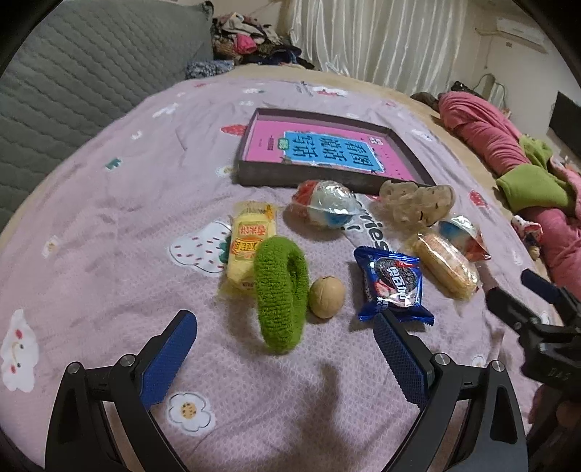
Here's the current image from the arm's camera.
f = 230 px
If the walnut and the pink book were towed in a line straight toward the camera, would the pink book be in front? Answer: No.
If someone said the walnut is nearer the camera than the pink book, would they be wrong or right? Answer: Right.
